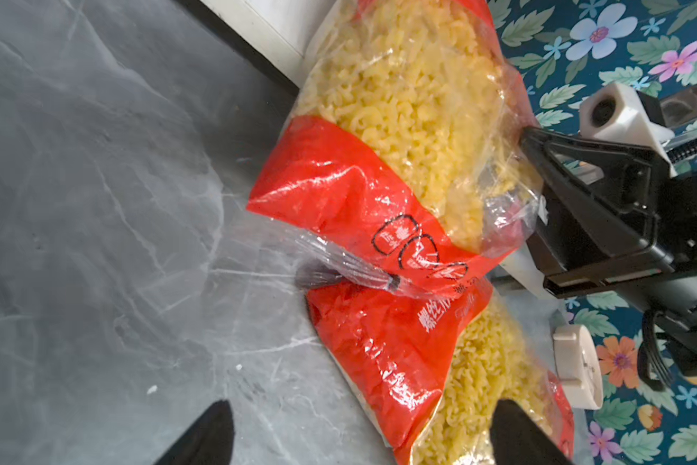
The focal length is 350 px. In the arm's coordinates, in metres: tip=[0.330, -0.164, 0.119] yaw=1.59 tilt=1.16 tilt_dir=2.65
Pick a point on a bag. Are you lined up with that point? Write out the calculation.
Bag: pixel (400, 178)
Spot straight below the gripper: (185, 418)
Offset right in the picture ≈ 0.024 m
Offset up in the picture ≈ 0.083 m
Picture right, in the arm's axes = (cos(yaw), sin(yaw)) = (cos(1.59), sin(1.59)) = (-0.019, 1.000)
Picture up, in the arm's axes = (-sin(yaw), cos(yaw)) = (-1.000, -0.019)
Move = offset right × picture right + offset up × picture up = 0.024 × (-0.019, 1.000) + 0.083 × (-1.000, -0.019) = (-0.083, 0.022) m
New position = tip + move = (0.330, -0.164) + (-0.083, 0.022) = (0.247, -0.142) m
Length of the move = √((-0.083)² + 0.022²) = 0.086 m
Lined up (within 0.02 m)? 0.086 ≥ 0.02, so no
